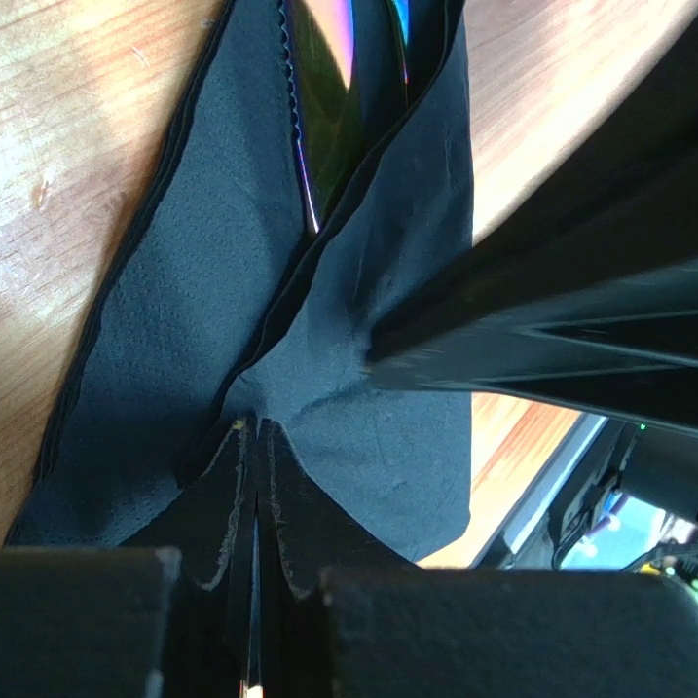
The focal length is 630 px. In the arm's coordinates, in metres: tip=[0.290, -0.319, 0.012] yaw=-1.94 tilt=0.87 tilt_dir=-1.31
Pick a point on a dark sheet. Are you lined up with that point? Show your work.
Dark sheet: at (239, 305)
Spot straight below the gripper: (246, 431)
Offset right in the picture ~ -0.003 m
Offset up in the picture ~ 0.033 m
Picture right, in the arm's axes = (cos(yaw), sin(yaw)) = (cos(-1.94), sin(-1.94)) = (-0.361, -0.933)
Picture up, in the arm's axes = (-sin(yaw), cos(yaw)) = (0.933, -0.361)
Move = offset right * picture right + offset up * picture up = -0.003 * (-0.361, -0.933) + 0.033 * (0.933, -0.361) = (0.032, -0.009) m
Goal = tip + move = (0.290, -0.319) + (0.032, -0.009) = (0.322, -0.328) m
Length of the move = sqrt(0.032**2 + (-0.009)**2) = 0.033 m
Lined up (within 0.02 m)? 0.033 >= 0.02, so no
